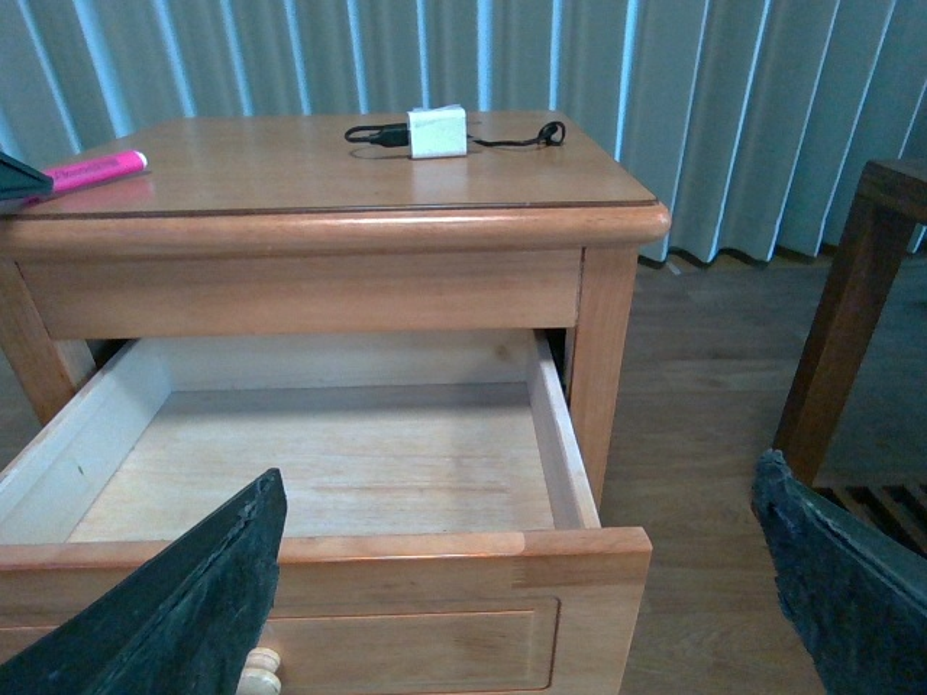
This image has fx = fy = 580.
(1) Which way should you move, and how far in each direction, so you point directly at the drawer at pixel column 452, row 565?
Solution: 13 millimetres to the left, then 132 millimetres down
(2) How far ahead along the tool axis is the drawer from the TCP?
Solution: 93 millimetres
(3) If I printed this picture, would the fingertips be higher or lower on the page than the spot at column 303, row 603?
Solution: higher
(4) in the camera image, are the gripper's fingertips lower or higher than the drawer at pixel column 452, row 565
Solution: higher
